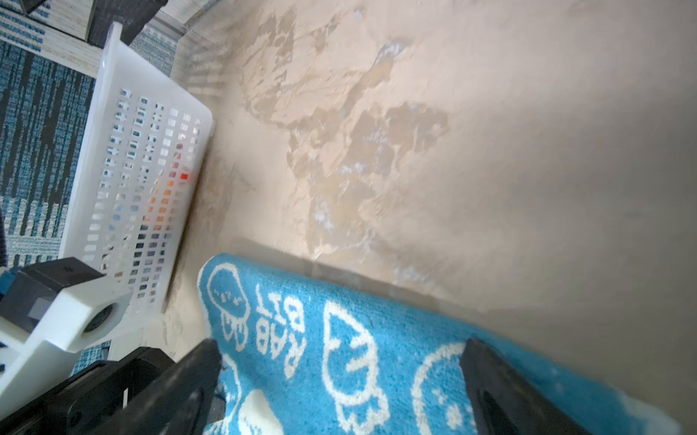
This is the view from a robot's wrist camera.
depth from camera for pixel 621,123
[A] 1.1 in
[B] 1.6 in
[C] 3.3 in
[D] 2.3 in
C
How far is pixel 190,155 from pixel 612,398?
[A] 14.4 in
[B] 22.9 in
A
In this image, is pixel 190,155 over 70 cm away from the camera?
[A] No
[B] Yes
A
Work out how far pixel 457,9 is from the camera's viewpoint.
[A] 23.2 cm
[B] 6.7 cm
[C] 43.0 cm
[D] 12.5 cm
D
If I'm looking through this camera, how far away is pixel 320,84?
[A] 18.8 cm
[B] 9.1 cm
A
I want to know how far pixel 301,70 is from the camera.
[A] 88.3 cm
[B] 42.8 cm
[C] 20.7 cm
C
